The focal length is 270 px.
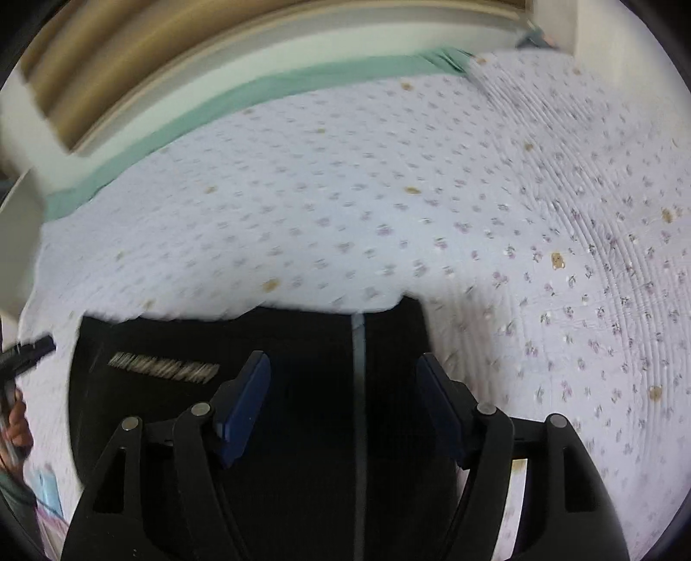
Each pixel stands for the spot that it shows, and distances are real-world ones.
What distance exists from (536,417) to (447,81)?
0.606m

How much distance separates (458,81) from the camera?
0.400 m

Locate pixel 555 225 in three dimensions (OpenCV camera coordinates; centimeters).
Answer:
(28.6, -8.9, 27.6)

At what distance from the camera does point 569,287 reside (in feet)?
0.810

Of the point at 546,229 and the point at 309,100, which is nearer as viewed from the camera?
the point at 546,229

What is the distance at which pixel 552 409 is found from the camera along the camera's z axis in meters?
0.202

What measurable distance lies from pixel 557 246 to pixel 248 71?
0.807 metres

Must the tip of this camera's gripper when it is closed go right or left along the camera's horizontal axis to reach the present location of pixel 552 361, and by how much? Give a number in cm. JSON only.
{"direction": "right", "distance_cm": 22.6}

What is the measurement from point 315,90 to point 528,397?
25.75 inches

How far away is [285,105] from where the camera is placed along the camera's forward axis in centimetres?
46.3

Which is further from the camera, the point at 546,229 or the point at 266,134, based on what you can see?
the point at 266,134

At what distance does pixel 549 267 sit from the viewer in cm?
26.3

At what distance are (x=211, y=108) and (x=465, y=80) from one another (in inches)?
25.08

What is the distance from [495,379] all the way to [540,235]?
0.652 feet

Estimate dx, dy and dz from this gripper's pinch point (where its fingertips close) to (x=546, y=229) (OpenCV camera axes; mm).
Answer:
(267, -118, 149)

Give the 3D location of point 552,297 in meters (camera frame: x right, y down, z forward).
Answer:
(0.246, 0.009, 0.251)

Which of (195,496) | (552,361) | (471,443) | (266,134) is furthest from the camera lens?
(266,134)

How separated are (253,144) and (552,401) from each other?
24.42 inches

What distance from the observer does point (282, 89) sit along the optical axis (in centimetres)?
49.0

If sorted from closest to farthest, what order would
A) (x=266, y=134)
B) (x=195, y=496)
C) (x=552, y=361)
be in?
(x=195, y=496)
(x=552, y=361)
(x=266, y=134)

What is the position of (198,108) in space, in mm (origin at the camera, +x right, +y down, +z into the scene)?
(-420, -513, 538)

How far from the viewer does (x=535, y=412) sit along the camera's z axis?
201 millimetres

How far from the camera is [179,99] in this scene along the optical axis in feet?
1.743

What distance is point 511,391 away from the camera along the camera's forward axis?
21.8 cm

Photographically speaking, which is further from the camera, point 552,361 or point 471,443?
point 552,361

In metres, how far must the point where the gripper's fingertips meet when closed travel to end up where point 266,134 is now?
0.493

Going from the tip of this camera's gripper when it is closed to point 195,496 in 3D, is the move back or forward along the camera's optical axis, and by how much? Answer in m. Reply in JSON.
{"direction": "back", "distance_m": 0.090}
